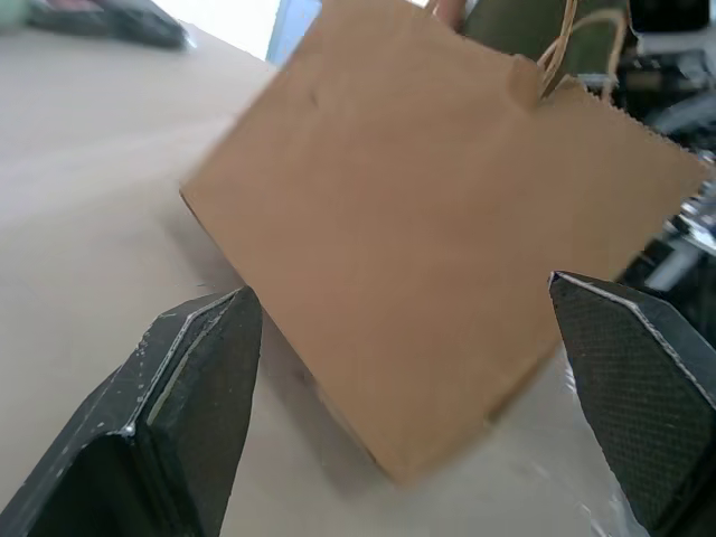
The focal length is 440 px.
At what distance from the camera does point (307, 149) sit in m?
0.22

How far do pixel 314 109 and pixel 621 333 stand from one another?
0.610 feet

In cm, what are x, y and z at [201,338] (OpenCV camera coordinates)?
(-2.5, 1.1, 6.8)

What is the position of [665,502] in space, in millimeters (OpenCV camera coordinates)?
(44, 34, 62)

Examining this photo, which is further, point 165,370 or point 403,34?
point 403,34

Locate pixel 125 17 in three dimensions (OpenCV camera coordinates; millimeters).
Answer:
(-282, -299, 525)

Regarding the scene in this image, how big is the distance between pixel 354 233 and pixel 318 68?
0.10 meters

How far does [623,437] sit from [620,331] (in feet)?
0.06

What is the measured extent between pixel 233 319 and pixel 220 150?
0.18m

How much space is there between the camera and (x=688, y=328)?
65 millimetres

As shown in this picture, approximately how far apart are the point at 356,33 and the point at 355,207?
97 millimetres

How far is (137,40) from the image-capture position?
0.56 m

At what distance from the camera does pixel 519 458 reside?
0.715 feet

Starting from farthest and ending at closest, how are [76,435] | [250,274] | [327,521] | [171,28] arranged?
[171,28]
[250,274]
[327,521]
[76,435]

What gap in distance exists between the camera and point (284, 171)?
0.715 feet

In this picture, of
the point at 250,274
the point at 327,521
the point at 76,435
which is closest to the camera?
the point at 76,435

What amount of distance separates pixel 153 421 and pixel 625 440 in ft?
0.24

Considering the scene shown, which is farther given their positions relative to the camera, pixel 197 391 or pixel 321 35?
pixel 321 35

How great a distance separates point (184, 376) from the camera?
6.1 cm

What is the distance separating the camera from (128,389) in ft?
0.19

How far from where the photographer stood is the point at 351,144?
0.21 meters

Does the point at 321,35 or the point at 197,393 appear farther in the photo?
the point at 321,35

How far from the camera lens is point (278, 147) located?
22.4 cm
